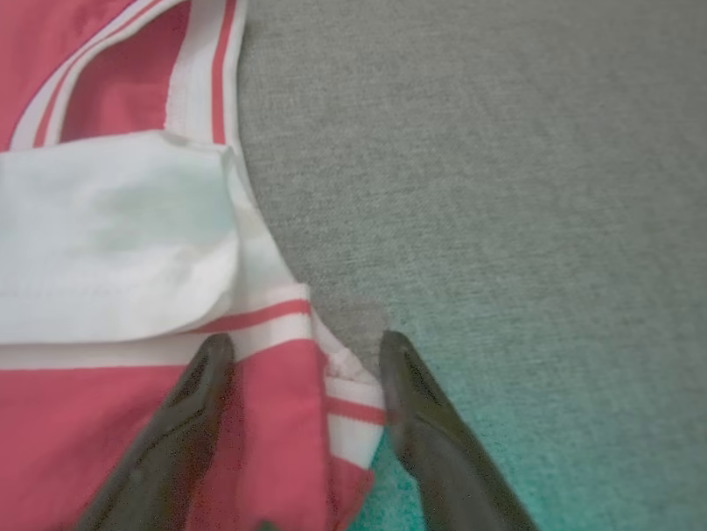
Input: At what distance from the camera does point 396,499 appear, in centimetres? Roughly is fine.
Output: Roughly 9 cm.
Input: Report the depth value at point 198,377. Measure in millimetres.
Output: Roughly 85 mm.
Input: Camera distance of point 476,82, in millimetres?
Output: Roughly 153 mm.
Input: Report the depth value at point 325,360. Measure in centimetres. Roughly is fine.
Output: Roughly 10 cm.
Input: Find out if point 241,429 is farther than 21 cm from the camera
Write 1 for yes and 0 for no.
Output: 0
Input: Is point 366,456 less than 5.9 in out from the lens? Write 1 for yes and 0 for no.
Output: 1
